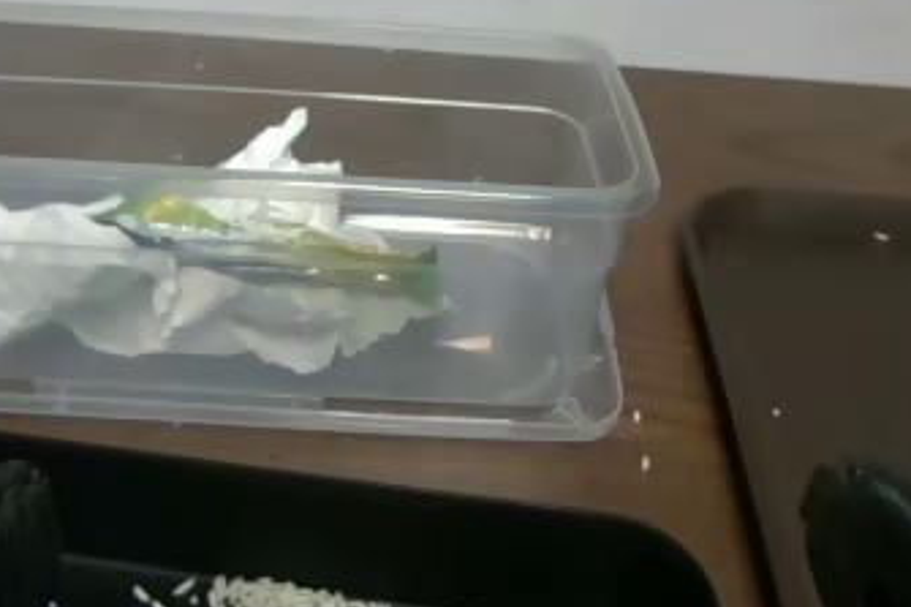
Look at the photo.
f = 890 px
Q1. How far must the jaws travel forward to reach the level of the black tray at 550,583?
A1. ~0.105 m

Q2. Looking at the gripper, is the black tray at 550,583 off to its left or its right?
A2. Right

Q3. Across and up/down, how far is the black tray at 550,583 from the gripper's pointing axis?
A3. Right 0.035 m; down 0.137 m

